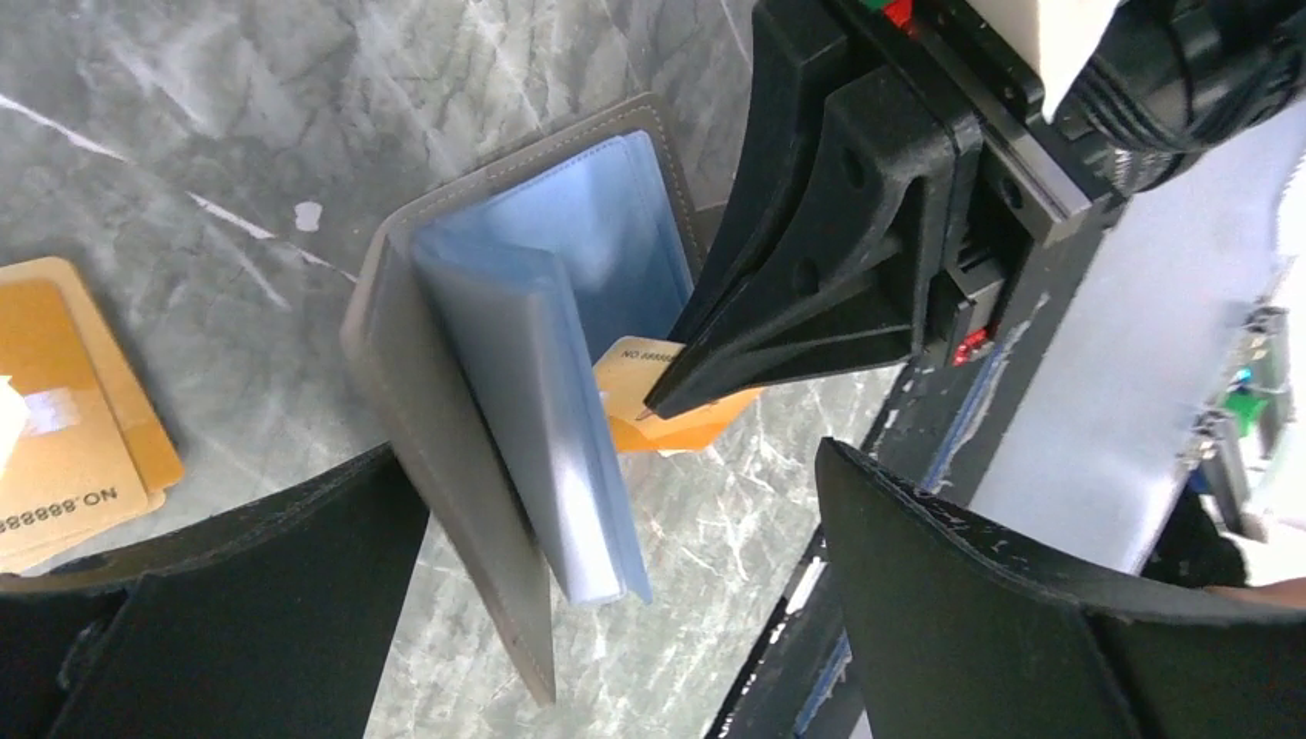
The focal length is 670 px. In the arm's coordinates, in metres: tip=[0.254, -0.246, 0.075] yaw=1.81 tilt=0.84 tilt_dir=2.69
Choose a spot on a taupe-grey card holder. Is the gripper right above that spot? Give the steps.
Taupe-grey card holder: at (405, 370)
Spot straight below the gripper: (616, 446)
Gap right in the picture ≈ -0.045 m
Gap up in the picture ≈ 0.025 m
Picture right, in the arm's axes = (cos(yaw), sin(yaw)) = (cos(1.81), sin(1.81)) = (-0.237, 0.972)
Picture up, in the arm's axes = (-sin(yaw), cos(yaw)) = (-0.972, -0.237)
Move = gap right × picture right + gap up × picture up = -0.045 × (-0.237, 0.972) + 0.025 × (-0.972, -0.237) = (-0.014, -0.050) m
Target = tip + move = (0.254, -0.246) + (-0.014, -0.050) = (0.240, -0.296) m
Length of the move = √((-0.014)² + (-0.050)²) = 0.052 m
Lined up (within 0.02 m)? 0.052 ≥ 0.02, so no
